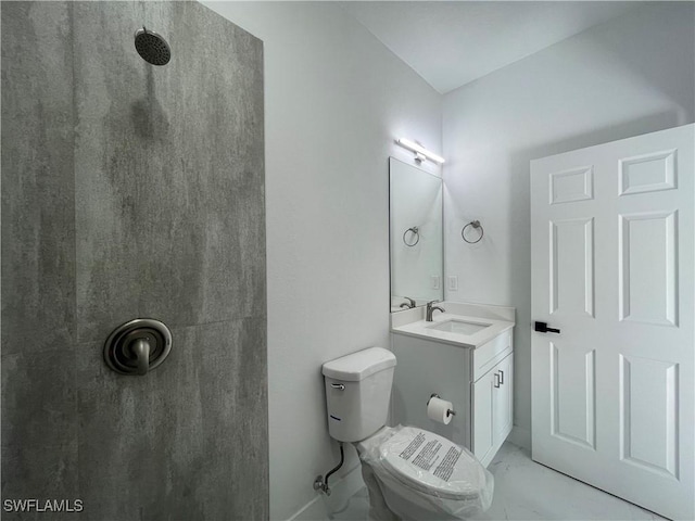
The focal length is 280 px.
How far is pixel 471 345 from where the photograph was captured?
145 centimetres

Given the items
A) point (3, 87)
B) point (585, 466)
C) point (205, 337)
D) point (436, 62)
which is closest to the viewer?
point (3, 87)

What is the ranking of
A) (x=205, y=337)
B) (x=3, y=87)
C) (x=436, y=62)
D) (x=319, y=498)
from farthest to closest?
(x=436, y=62)
(x=319, y=498)
(x=205, y=337)
(x=3, y=87)

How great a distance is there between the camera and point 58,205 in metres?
0.67

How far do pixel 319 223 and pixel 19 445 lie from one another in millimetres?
1132

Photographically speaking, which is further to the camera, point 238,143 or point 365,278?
point 365,278

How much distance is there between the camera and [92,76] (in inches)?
28.1

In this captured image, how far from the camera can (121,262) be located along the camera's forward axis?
2.48 ft

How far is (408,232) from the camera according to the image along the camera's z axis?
6.47 feet

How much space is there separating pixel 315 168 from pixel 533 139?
1577 millimetres

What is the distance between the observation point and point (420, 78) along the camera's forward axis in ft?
6.91

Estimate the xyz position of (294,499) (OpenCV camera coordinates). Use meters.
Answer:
(-0.23, 1.06, 1.25)

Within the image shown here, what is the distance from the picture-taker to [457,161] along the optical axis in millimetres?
2271

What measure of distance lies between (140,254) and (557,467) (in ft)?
7.92

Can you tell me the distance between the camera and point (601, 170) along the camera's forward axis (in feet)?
5.04

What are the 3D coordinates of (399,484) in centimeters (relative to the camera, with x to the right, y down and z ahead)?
(20, 88, 110)

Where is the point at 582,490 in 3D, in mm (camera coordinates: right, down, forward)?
(1307, 1277, 1560)

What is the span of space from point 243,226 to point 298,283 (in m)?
0.38

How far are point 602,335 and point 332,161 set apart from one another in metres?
1.75

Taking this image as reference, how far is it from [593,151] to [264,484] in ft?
7.53

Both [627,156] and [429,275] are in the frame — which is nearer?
[627,156]

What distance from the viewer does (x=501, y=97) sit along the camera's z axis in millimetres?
2047

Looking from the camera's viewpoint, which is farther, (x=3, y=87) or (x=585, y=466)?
(x=585, y=466)
